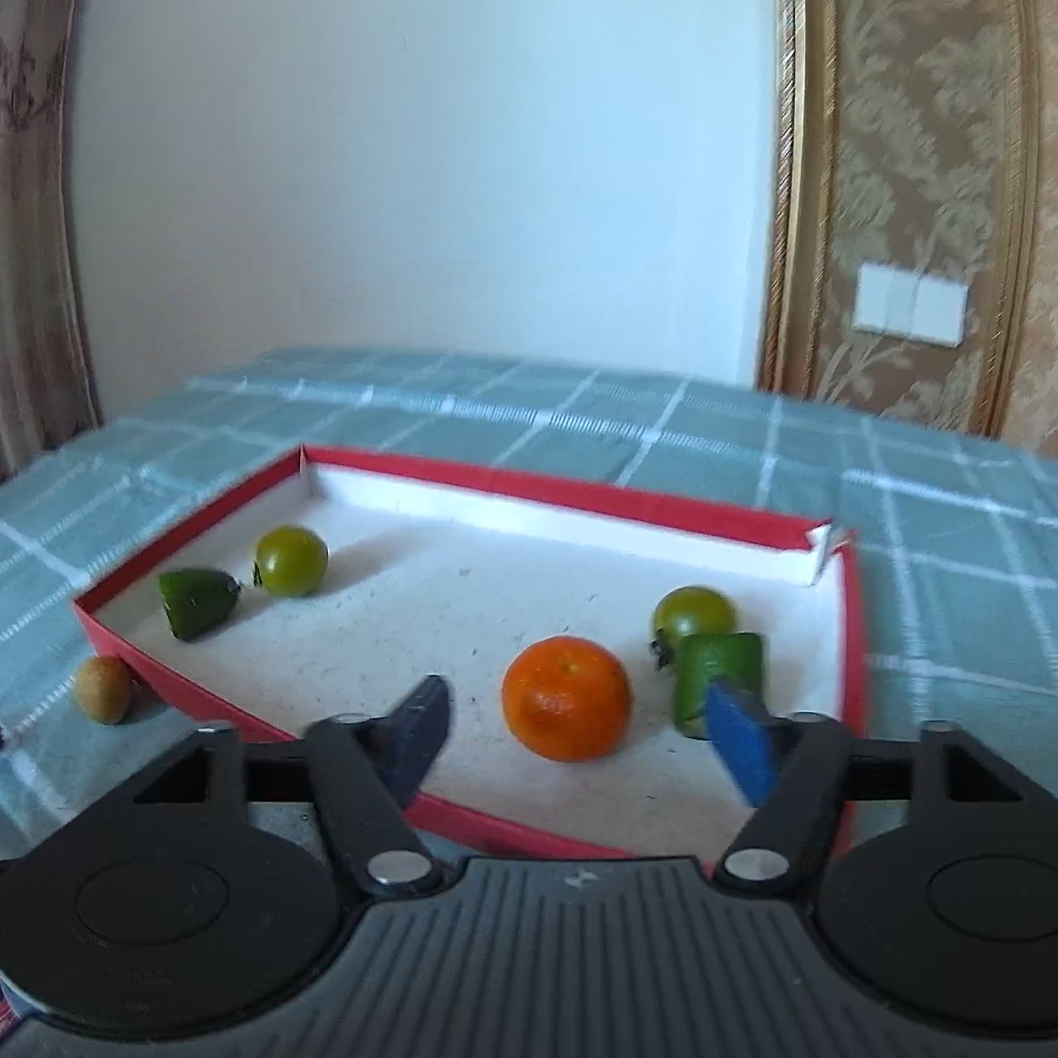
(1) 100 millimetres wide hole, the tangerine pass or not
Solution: Yes.
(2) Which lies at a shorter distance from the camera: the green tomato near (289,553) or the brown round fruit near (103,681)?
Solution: The brown round fruit.
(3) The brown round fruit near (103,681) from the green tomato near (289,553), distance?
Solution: 104 millimetres.
